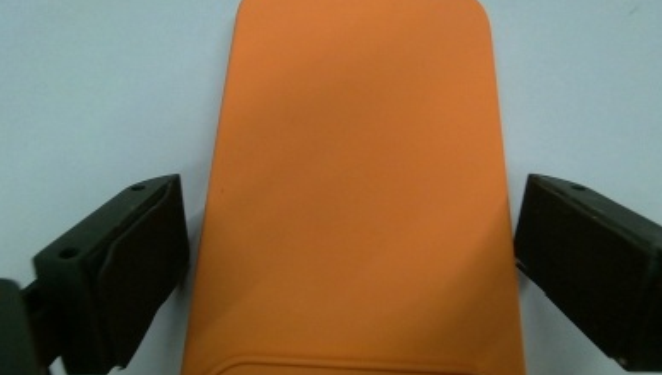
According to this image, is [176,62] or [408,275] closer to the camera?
[408,275]

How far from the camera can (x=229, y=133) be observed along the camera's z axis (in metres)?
0.09

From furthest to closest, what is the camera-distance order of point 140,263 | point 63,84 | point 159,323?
1. point 63,84
2. point 159,323
3. point 140,263

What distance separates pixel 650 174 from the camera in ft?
0.36

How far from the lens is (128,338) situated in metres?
0.07

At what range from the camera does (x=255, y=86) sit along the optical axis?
93 mm

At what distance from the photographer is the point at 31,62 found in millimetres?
117

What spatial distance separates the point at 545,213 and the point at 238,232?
6.7 centimetres

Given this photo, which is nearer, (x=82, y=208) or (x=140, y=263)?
(x=140, y=263)

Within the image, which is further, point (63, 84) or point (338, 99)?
point (63, 84)

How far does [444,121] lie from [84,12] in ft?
0.40

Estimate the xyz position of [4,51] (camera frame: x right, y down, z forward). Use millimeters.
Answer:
(-105, -44, 117)

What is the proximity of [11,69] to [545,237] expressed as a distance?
160 millimetres

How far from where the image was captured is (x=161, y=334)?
3.62 inches

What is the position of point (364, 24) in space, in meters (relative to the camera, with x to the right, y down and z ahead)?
(0.009, -0.043, 0.098)

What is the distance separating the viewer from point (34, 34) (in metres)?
0.12

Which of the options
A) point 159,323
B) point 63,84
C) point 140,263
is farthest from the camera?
point 63,84

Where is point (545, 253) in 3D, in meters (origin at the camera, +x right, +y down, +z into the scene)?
(0.047, 0.014, 0.081)

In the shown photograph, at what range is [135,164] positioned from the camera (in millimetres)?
107

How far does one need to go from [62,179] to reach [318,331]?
0.09m

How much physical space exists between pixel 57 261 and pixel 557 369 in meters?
0.11

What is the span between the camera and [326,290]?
7.8cm

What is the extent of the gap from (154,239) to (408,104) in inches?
2.58
